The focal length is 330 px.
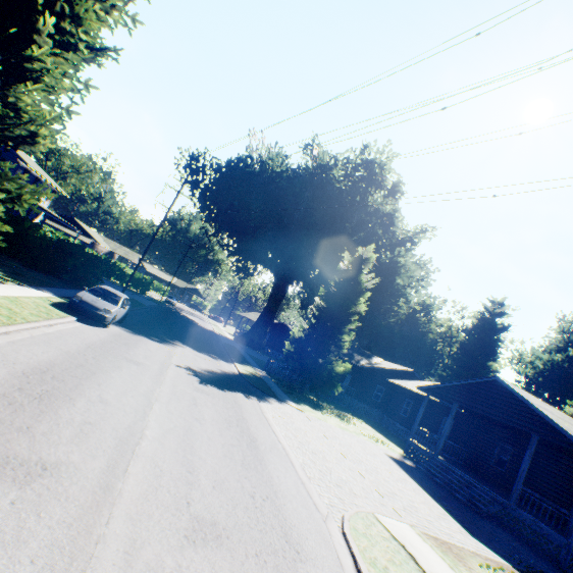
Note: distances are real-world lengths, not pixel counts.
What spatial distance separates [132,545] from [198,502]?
1666mm

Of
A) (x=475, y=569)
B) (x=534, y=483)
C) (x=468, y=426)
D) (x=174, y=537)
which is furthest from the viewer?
(x=468, y=426)

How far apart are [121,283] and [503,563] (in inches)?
2095

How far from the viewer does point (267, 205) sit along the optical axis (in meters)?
46.4

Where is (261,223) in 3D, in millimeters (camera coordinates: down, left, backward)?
(-8592, 3444, -45380)

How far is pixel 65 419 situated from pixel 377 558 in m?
6.66

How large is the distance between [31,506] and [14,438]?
4.95ft

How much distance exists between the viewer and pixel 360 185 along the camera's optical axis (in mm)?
59301

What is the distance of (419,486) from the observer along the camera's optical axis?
14.6m

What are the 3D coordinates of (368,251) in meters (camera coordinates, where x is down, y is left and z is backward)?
(-3.04, -7.22, -28.83)

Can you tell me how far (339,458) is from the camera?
12.6 metres

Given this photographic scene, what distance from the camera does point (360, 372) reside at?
3523cm

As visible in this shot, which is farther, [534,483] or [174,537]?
[534,483]

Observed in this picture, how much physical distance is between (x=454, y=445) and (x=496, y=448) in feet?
8.40

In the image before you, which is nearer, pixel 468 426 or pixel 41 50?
pixel 41 50

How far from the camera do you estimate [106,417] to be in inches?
270

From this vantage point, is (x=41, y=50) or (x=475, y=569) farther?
(x=41, y=50)

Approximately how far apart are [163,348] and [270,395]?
652 centimetres

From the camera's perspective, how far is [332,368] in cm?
2626

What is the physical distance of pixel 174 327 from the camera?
29176 millimetres

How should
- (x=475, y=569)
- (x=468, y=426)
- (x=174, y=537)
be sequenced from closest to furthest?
1. (x=174, y=537)
2. (x=475, y=569)
3. (x=468, y=426)

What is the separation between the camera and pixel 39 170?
125ft

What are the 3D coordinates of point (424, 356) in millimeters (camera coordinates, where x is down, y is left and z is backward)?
(12232, -24042, -56526)
